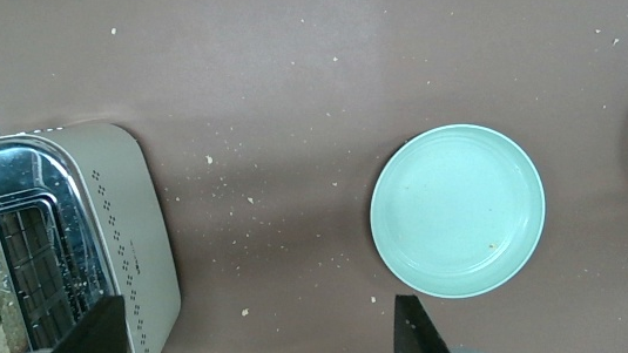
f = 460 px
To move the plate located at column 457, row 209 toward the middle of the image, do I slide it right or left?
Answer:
Left.
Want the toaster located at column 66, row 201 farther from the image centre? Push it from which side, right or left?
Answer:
Right.
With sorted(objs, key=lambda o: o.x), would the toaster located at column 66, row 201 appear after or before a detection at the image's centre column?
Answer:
Before.
